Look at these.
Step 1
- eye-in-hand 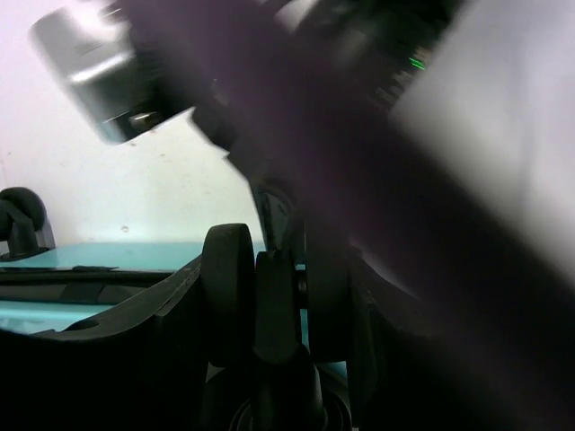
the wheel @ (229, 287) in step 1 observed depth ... 4.4 inches.
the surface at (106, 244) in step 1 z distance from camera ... 14.6 inches.
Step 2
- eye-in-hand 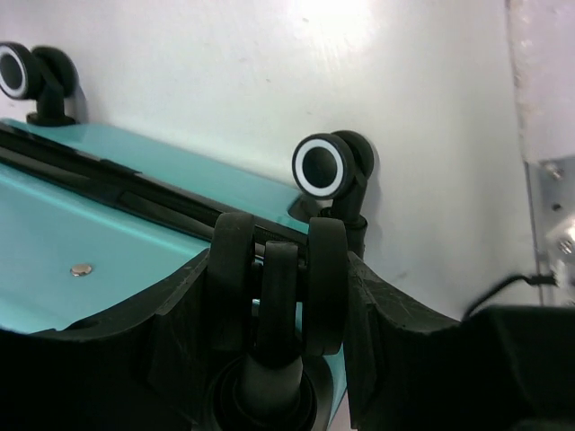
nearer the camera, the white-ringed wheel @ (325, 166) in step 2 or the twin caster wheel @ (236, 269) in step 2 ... The twin caster wheel.
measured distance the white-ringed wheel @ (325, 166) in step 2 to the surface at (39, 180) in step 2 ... 9.0 inches.
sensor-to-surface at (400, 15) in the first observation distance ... 5.2 inches.
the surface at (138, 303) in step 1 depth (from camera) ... 3.5 inches.
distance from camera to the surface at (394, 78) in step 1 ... 5.6 inches.
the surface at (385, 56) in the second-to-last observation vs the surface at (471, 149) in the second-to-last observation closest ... The surface at (385, 56) in the second-to-last observation.
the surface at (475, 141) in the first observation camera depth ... 10.8 inches.
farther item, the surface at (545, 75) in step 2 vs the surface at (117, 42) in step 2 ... The surface at (117, 42) in step 2.
